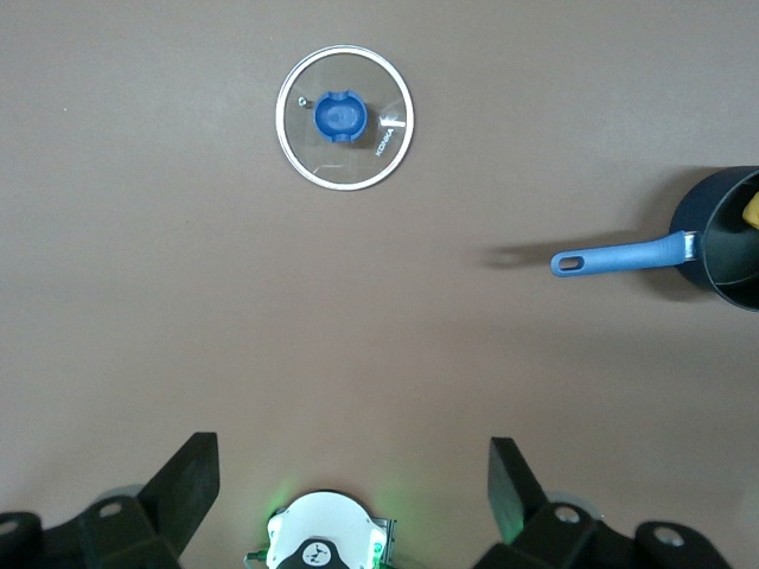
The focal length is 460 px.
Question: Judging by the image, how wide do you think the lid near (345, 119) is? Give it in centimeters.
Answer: 17.1

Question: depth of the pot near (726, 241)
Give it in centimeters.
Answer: 58.6

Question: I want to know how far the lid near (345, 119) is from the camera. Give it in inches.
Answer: 20.8

